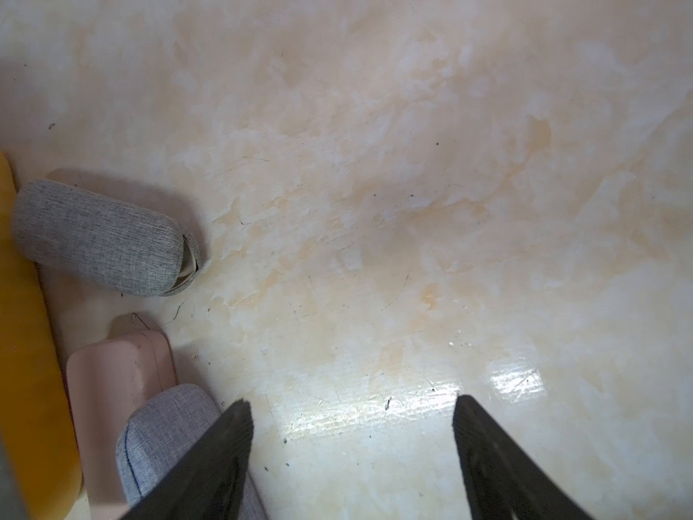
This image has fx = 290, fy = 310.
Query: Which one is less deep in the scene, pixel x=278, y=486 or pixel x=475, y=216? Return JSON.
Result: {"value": "pixel x=475, y=216"}
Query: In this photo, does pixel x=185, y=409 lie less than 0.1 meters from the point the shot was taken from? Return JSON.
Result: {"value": false}
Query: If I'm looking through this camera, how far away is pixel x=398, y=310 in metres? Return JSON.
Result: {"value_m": 0.200}
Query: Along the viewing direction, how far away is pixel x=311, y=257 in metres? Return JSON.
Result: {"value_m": 0.214}
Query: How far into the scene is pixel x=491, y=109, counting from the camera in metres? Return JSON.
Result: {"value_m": 0.186}
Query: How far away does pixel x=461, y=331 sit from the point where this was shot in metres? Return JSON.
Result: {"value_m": 0.190}
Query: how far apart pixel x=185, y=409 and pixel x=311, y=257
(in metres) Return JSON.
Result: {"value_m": 0.129}
